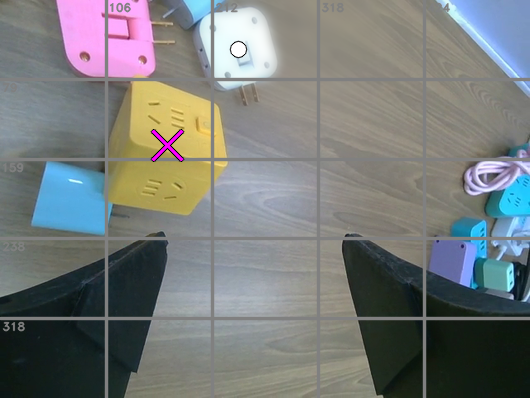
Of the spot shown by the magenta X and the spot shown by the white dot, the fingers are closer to the spot shown by the magenta X.
